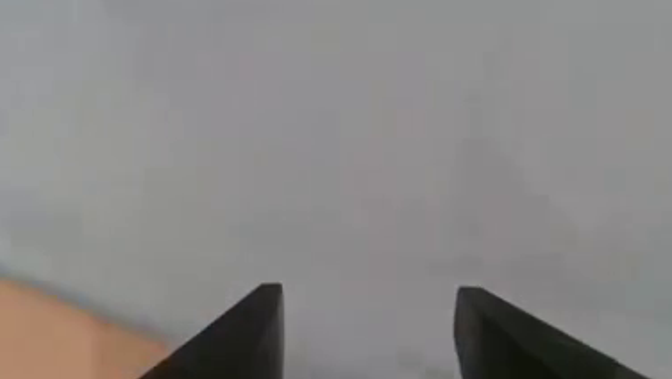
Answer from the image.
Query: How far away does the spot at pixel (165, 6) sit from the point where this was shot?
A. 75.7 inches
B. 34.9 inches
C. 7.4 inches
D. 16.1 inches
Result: C
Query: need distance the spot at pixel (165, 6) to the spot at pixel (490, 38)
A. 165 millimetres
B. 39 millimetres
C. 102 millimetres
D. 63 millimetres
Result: C
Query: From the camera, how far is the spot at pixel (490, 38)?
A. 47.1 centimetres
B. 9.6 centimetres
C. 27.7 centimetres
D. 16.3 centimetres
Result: D
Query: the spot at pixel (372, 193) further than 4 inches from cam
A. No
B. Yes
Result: B
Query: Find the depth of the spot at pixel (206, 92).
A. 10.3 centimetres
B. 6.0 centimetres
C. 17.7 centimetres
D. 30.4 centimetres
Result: C
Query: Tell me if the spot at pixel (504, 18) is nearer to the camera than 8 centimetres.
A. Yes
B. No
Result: B
